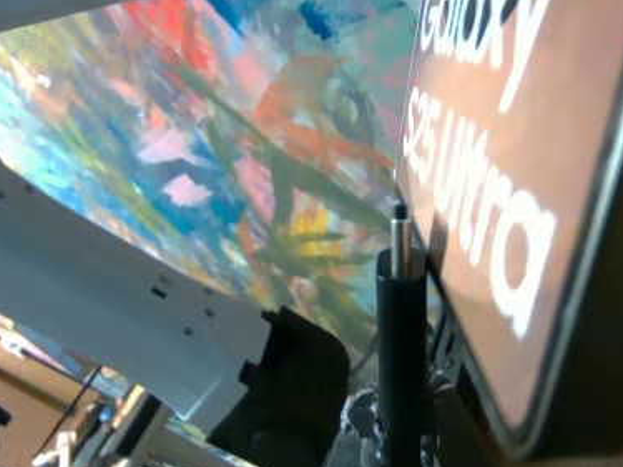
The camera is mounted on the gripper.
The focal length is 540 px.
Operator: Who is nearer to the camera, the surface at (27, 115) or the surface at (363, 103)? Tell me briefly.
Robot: the surface at (363, 103)
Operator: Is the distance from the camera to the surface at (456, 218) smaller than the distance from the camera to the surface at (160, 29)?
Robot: yes
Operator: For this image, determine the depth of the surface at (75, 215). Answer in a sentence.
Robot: I'd say 0.315 m.
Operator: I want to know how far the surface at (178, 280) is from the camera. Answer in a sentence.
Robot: It's roughly 0.321 m from the lens.
